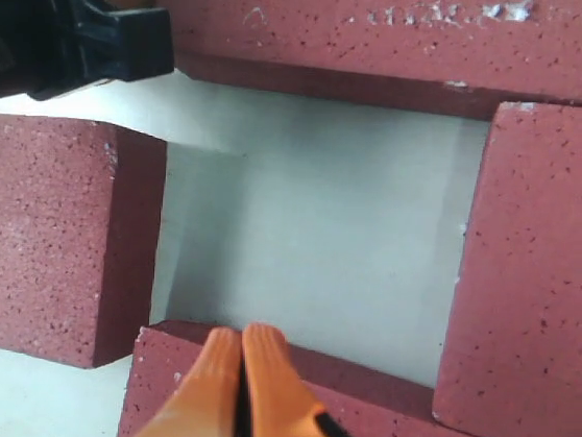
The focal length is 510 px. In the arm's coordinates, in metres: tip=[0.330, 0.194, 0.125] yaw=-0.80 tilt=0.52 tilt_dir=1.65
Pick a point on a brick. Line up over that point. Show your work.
Brick: at (35, 244)
Going straight down, the gripper lands at: (354, 287)
Offset right in the image ≈ -0.148 m
Offset up in the image ≈ 0.017 m
Image right, in the arm's axes = (cos(yaw), sin(yaw)) = (cos(-0.80), sin(-0.80)) = (0.697, -0.717)
Image up, in the arm's axes = (-sin(yaw), cos(yaw)) = (0.717, 0.697)
Move = offset right × image right + offset up × image up = -0.148 × (0.697, -0.717) + 0.017 × (0.717, 0.697) = (-0.091, 0.118) m
Goal = tip + move = (0.330, 0.194) + (-0.091, 0.118) = (0.239, 0.312) m
Length of the move = √((-0.091)² + 0.118²) = 0.149 m
Lined up before the move (within 0.02 m)? 0.149 ≥ 0.02, so no
